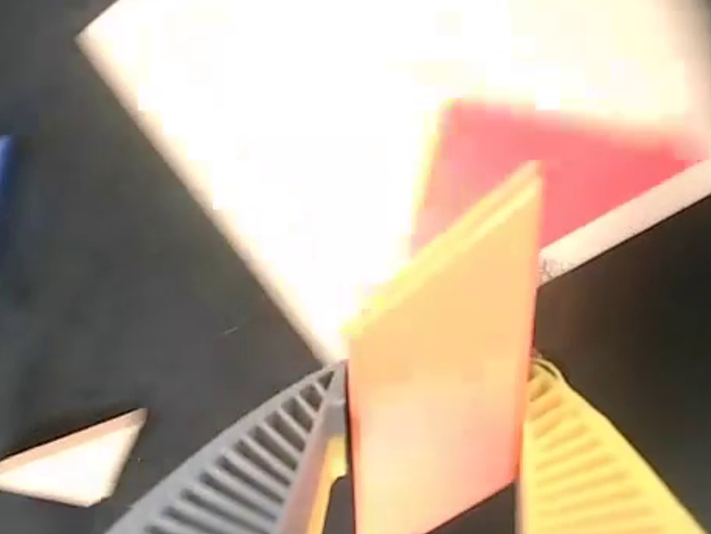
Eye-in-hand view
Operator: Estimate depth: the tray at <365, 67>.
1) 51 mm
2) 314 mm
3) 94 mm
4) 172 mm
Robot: 4
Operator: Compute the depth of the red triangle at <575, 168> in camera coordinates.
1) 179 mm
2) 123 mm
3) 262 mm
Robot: 1
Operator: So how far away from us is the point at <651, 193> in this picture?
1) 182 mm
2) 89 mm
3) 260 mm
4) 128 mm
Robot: 1
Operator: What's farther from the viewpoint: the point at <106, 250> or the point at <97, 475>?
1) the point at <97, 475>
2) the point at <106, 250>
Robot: 1
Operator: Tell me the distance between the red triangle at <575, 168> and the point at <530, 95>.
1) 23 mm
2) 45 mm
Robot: 1
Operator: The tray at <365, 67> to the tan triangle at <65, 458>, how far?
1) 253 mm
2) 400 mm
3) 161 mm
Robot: 3
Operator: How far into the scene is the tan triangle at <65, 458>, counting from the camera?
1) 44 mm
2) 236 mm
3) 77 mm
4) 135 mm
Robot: 2
